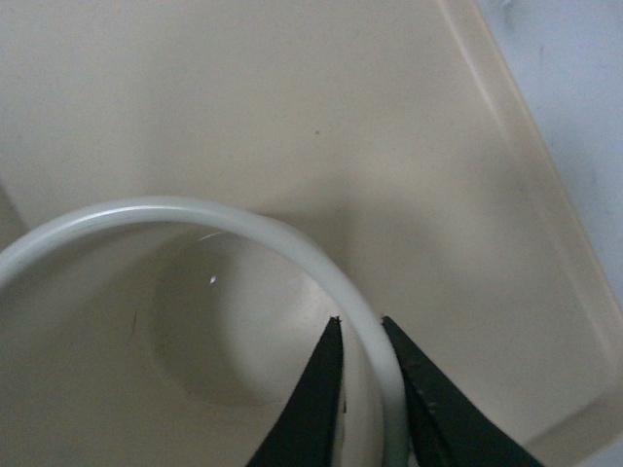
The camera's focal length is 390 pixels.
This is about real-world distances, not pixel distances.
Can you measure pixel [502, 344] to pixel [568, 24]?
15.8 centimeters
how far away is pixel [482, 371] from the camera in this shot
17.9 centimeters
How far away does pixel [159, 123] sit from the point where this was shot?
16.3 centimeters
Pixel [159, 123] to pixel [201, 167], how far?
2.6 centimeters
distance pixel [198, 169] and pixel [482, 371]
15.7 centimeters
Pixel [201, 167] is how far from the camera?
16.4 centimeters
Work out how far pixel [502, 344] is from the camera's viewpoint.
18.0 centimeters
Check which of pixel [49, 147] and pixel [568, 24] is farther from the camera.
Pixel [568, 24]
